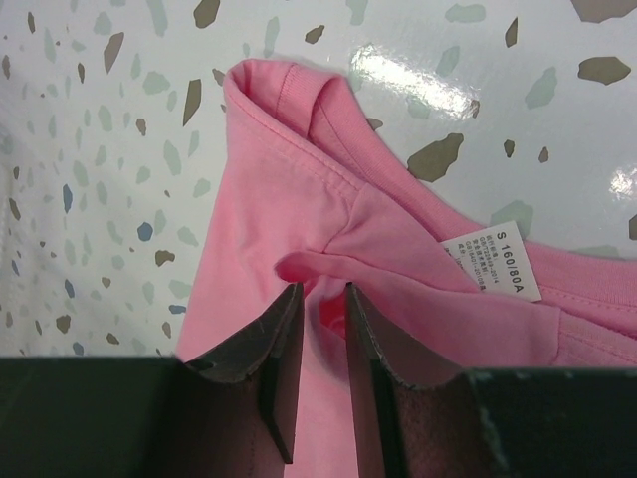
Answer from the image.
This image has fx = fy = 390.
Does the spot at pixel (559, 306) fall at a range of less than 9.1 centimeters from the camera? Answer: No.
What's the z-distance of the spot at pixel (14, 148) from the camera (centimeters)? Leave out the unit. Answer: 31.3
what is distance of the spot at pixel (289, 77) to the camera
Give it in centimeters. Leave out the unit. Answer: 16.7
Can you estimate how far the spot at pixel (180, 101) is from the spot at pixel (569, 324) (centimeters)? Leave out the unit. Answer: 21.3
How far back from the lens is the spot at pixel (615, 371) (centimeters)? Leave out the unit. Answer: 3.3
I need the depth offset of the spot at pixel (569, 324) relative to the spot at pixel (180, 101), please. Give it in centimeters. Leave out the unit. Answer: -8.3
